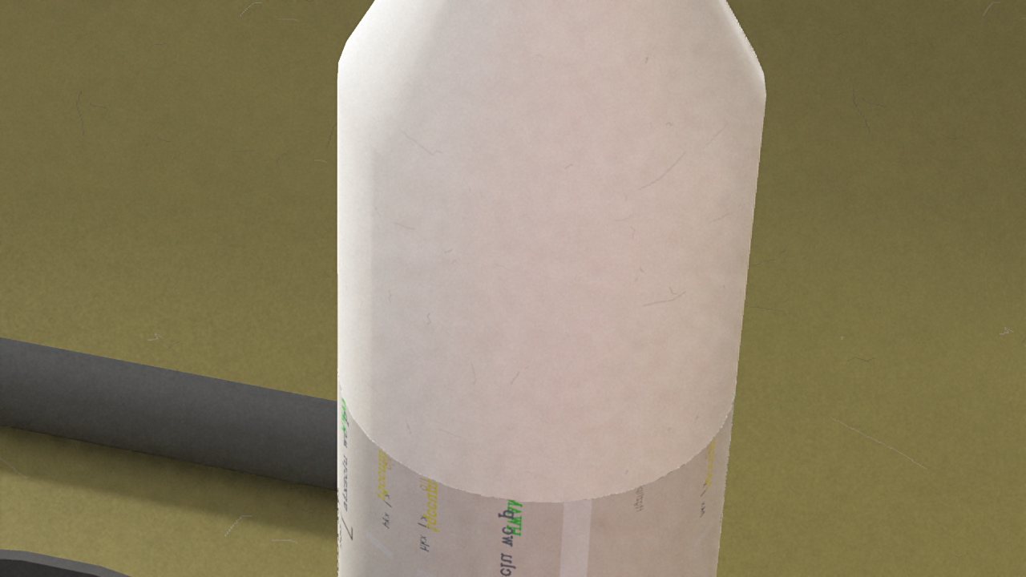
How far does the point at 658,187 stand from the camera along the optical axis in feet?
1.983

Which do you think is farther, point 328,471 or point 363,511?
point 328,471

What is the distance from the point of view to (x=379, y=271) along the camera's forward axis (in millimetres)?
631

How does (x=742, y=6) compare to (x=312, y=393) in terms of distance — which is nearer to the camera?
(x=312, y=393)

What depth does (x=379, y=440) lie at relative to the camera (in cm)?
66.0

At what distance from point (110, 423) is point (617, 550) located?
0.253 metres

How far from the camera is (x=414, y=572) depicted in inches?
26.51

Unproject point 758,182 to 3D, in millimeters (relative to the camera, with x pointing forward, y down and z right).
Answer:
(1001, -34, 80)

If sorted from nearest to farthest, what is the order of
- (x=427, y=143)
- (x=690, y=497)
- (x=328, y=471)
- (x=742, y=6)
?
(x=427, y=143) → (x=690, y=497) → (x=328, y=471) → (x=742, y=6)

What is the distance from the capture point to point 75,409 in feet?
2.872

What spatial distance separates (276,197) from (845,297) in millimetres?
183

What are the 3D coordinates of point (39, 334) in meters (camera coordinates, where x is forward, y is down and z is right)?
(0.929, 0.014, -0.142)

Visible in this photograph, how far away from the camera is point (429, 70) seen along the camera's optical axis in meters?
0.604

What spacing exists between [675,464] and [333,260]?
1.052 ft

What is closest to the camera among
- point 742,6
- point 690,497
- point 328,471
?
point 690,497

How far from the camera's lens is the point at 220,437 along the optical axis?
868 mm

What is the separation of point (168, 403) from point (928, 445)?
0.221m

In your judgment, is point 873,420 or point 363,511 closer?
point 363,511

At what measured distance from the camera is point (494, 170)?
23.62 inches

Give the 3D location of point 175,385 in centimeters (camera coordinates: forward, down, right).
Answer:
(87.5, 2.7, -9.6)

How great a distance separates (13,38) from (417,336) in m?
0.454

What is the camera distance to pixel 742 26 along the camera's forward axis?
1071 mm
